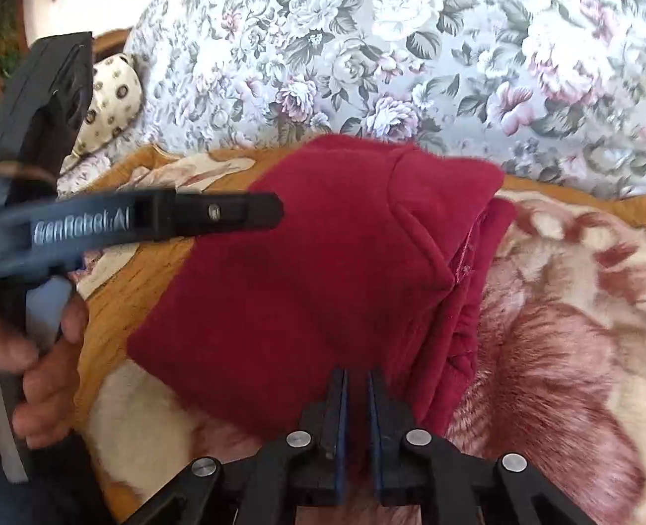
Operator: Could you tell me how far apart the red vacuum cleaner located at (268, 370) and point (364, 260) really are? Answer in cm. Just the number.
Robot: Not in the image
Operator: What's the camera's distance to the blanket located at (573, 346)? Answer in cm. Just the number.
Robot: 12.2
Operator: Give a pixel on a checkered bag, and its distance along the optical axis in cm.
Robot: Not in the image
